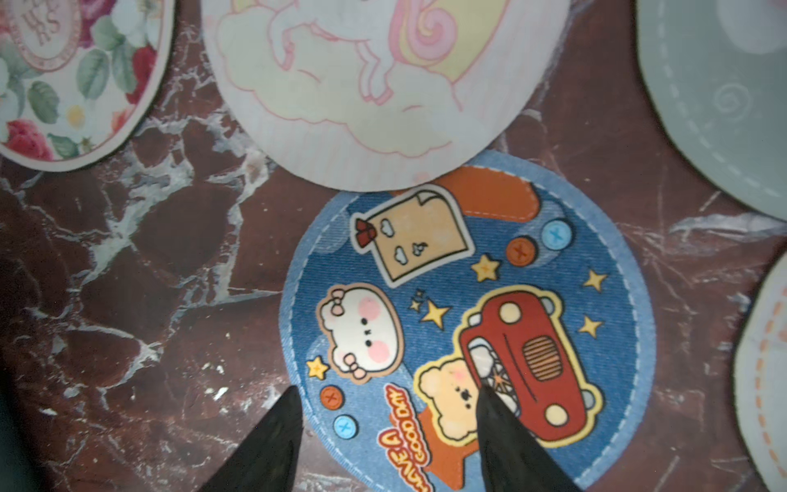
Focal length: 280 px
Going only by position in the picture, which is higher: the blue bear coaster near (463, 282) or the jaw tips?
the blue bear coaster near (463, 282)
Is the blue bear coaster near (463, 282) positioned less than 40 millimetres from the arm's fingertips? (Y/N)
N
